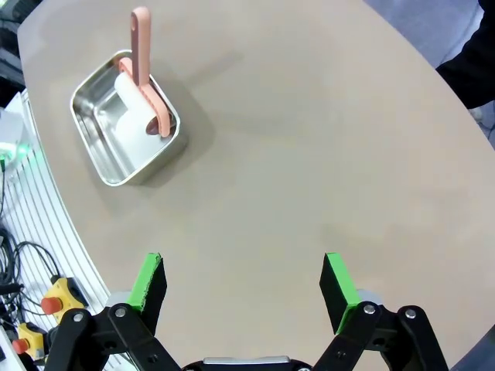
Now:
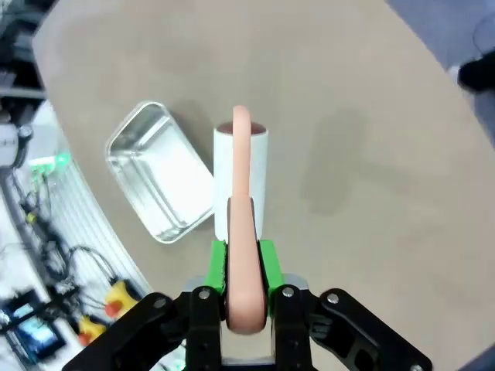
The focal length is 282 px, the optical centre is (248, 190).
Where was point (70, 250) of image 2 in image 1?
[17, 247]
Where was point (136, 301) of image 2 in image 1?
[78, 302]
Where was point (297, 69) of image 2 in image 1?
[261, 34]
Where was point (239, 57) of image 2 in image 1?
[209, 27]
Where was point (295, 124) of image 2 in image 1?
[257, 77]
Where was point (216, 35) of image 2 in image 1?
[190, 12]
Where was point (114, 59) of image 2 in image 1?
[93, 35]
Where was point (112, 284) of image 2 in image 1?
[53, 281]
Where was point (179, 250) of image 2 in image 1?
[127, 212]
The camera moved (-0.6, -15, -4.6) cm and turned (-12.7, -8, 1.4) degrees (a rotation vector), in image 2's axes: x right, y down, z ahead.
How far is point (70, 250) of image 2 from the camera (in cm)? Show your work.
Same point in image 1: (17, 247)
Lens distortion: too large to triangulate
Estimated depth ≈ 72.6 cm
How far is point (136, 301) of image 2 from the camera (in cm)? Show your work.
Same point in image 1: (78, 302)
Lens distortion: too large to triangulate
Estimated depth ≈ 63.1 cm
